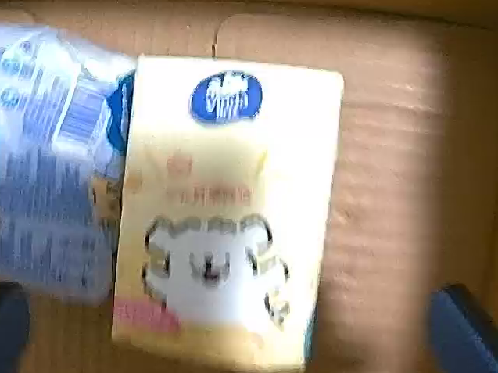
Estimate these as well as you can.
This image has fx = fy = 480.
[request] How wide is the yellow pack seen at 223,213 from the gripper's point of view? Tell me briefly.
[reply] Roughly 61mm.
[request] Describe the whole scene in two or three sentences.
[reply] A pale yellow pack with a blue logo and a white cartoon animal lies on a brown cardboard surface. To its left is a blue and white plastic-wrapped pack with printed text and a barcode, partly cut off by the edge of the photo. Dark gripper fingers show at the lower left and lower right edges.
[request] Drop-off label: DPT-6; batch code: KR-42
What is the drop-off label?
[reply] DPT-6
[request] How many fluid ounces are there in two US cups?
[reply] There are 16 US fluid ounces in two US cups.
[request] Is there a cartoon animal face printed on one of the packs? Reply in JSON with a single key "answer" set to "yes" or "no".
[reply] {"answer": "yes"}
[request] length the yellow pack seen at 223,213 please
Tell me briefly.
[reply] Roughly 93mm.
